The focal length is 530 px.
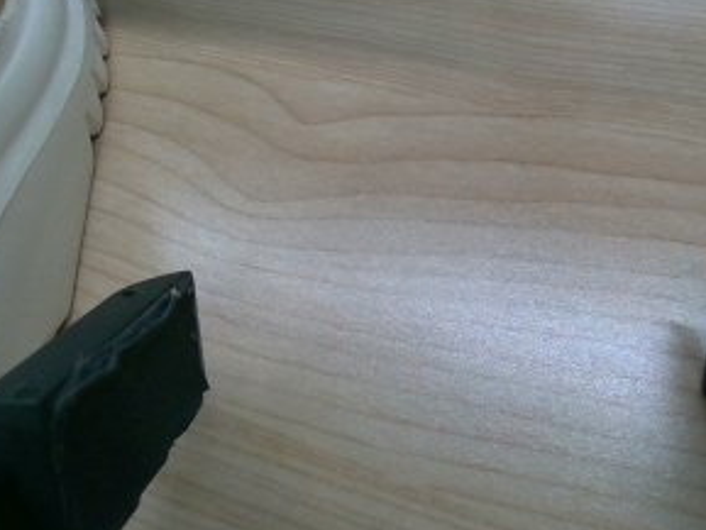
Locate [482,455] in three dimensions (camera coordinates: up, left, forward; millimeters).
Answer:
(-36, -25, 99)

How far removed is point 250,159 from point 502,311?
0.246ft

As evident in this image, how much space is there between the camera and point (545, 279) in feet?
0.360

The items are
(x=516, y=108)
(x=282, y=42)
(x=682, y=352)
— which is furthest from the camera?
(x=282, y=42)

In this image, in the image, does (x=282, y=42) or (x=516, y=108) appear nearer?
(x=516, y=108)

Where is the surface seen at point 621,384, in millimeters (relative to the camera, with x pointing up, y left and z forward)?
(-23, -52, 98)

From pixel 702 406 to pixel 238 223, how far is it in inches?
4.23

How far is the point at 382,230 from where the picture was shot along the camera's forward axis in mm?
123

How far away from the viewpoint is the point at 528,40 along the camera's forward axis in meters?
0.136

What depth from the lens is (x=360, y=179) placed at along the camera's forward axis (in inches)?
5.13

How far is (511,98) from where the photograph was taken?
5.12 inches

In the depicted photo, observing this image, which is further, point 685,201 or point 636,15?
point 636,15

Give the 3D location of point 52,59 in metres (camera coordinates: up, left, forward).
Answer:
(0.053, 0.077, 0.144)

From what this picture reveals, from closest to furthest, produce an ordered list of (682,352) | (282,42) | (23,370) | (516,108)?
1. (23,370)
2. (682,352)
3. (516,108)
4. (282,42)

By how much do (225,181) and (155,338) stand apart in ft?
0.234

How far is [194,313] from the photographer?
87mm

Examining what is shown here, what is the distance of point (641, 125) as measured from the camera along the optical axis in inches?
4.68

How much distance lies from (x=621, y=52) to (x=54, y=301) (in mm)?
150

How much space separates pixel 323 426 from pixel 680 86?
114 millimetres

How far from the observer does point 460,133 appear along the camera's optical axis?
0.424ft

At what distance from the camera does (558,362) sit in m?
0.102

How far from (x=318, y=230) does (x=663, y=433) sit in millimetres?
83

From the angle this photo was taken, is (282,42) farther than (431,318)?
Yes
